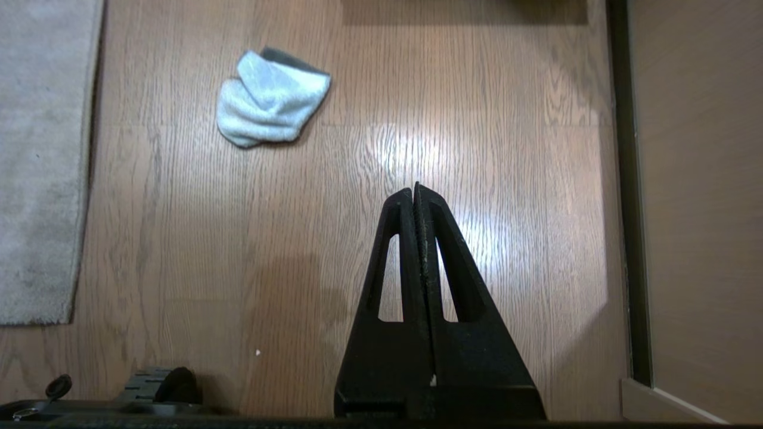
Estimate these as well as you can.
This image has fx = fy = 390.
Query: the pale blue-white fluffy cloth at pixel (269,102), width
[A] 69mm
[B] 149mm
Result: [B] 149mm
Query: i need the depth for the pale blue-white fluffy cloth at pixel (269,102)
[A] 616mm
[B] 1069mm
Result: [A] 616mm
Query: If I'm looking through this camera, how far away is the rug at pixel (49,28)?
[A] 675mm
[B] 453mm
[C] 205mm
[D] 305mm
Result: [A] 675mm
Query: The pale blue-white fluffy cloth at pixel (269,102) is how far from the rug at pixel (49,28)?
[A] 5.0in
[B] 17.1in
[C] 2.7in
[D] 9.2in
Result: [B] 17.1in
